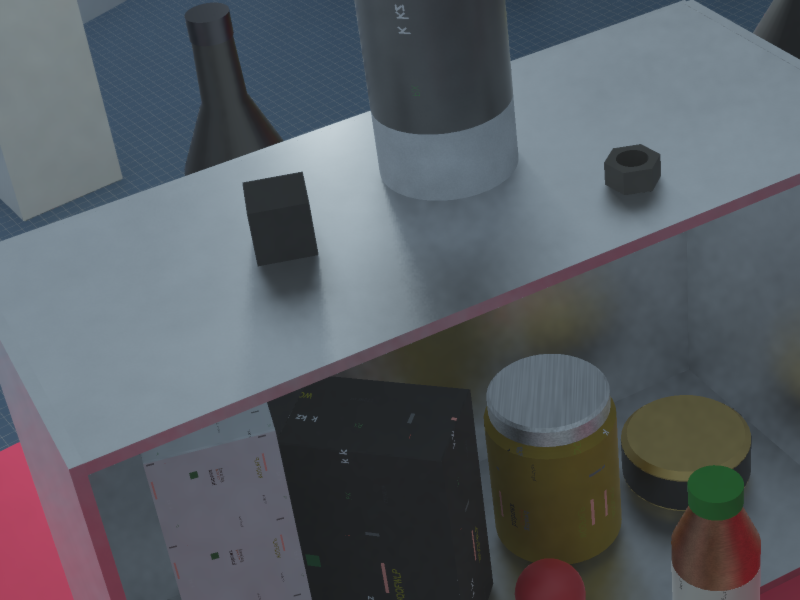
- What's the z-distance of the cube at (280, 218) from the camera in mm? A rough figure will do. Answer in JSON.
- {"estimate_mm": 782}
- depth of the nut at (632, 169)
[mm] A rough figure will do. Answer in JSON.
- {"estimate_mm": 803}
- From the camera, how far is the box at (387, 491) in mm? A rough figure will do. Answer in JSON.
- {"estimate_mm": 883}
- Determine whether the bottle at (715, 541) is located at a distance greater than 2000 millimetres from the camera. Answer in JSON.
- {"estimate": false}
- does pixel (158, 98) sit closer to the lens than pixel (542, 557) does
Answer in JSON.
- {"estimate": false}
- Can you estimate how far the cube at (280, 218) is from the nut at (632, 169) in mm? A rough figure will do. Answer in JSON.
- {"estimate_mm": 181}
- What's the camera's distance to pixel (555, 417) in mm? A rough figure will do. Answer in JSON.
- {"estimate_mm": 943}
